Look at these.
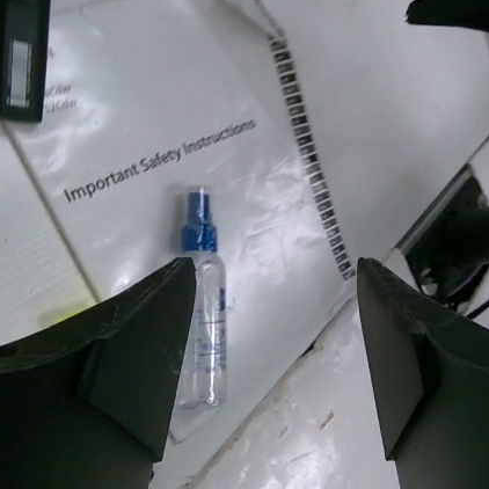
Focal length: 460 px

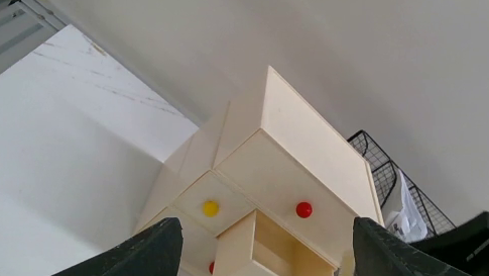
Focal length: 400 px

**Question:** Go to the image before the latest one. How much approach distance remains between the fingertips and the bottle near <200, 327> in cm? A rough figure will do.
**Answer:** About 3 cm, forward only.

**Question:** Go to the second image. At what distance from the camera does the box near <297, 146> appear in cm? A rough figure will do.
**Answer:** Close to 45 cm.

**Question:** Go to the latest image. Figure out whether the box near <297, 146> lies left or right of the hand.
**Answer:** Going by the photo, right.

